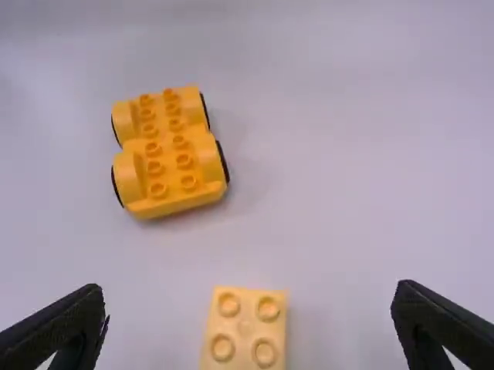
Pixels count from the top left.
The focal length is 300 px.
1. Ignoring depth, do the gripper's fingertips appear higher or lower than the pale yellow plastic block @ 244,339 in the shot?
higher
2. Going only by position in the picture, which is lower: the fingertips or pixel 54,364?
pixel 54,364
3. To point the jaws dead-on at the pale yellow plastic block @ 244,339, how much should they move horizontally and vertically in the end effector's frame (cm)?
0.2 centimetres to the left, then 3.1 centimetres down
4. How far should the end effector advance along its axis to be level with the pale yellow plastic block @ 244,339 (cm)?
about 0.9 centimetres
